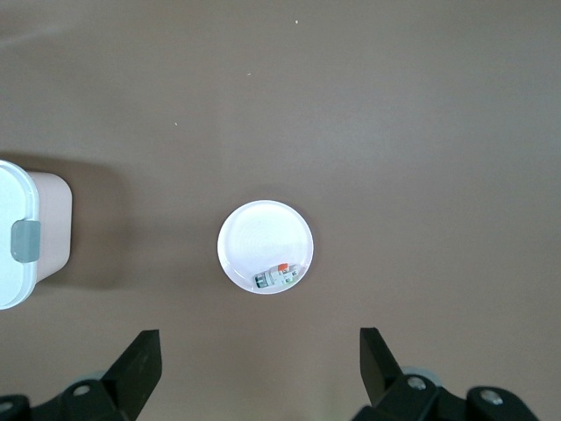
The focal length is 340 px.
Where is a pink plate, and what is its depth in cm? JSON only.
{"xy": [259, 238], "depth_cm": 66.6}
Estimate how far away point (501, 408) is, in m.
0.09
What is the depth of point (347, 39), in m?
0.63
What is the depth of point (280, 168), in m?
0.66
